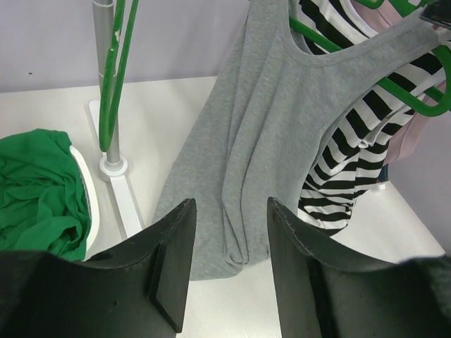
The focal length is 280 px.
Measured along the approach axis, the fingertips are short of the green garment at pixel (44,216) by 13.0 centimetres.
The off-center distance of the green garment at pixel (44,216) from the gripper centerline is 28.6 centimetres left.
